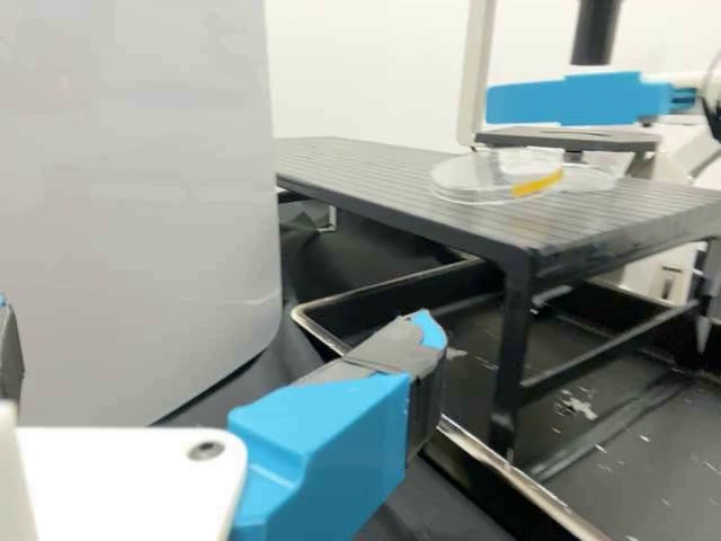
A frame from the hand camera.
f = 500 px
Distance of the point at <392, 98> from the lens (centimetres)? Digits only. 107.7
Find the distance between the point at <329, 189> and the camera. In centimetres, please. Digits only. 36.6
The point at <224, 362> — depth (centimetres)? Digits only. 39.0
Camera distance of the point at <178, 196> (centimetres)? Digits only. 32.5
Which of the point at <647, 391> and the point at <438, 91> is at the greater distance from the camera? point at <438, 91>
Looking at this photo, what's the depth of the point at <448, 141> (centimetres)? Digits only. 101.7
